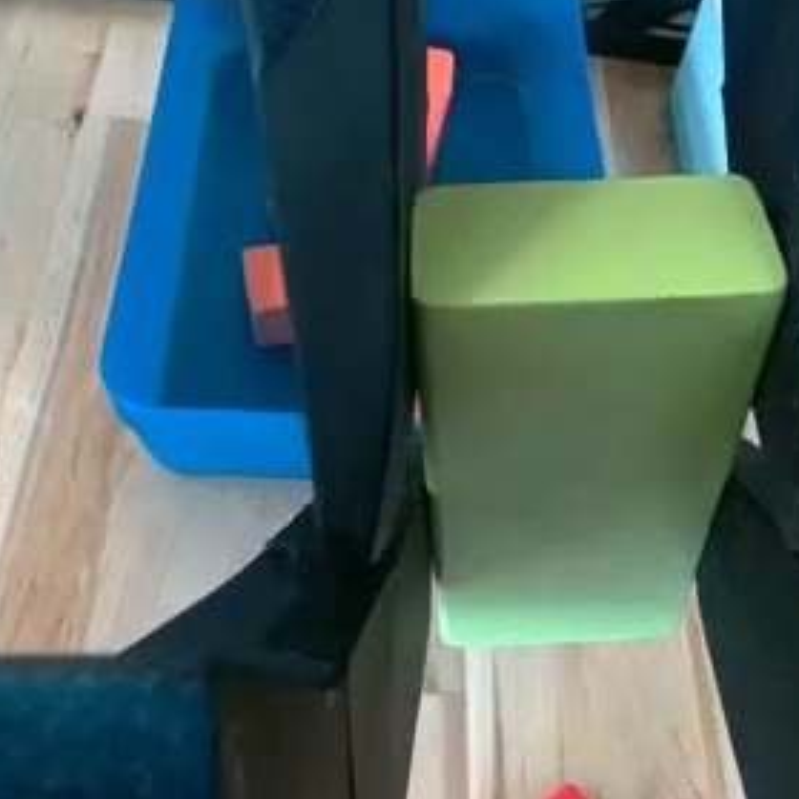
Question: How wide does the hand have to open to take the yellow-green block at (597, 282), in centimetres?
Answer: 2.9 cm

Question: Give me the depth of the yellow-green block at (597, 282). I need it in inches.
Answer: 3.0 in

